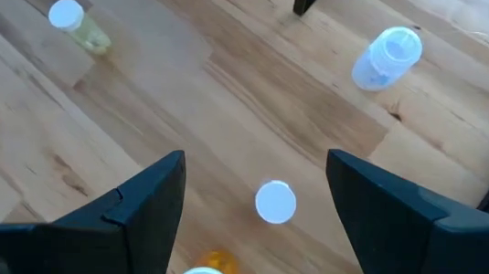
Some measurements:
Q1. Seen from the camera, which direction should I sweep my arm to get from the bottle at column 69, row 18 over to the white cap at column 274, row 197: left or right?
A1. Right

Q2. Consider two statements: the white cap at column 274, row 197 is to the right of the bottle at column 69, row 18, and the white cap at column 274, row 197 is to the left of the bottle at column 69, row 18. Which statement fails, the first claim or the second claim?
A2. The second claim

Q3. In top-left-origin pixel coordinates, is the y of the white cap at column 274, row 197 minus the y of the bottle at column 69, row 18 negative or positive?
A3. Positive

